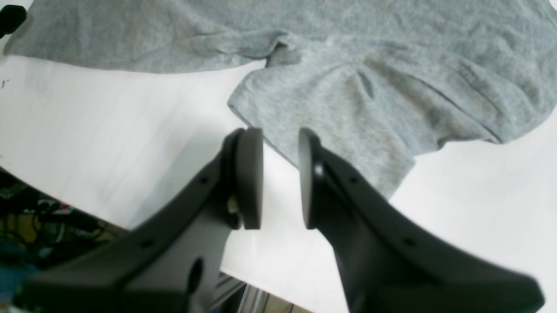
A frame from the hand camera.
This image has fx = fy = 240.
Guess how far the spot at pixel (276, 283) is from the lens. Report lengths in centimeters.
19.4 centimeters.

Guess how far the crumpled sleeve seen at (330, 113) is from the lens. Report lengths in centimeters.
21.8 centimeters.

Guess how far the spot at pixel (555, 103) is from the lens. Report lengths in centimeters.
19.4 centimeters.

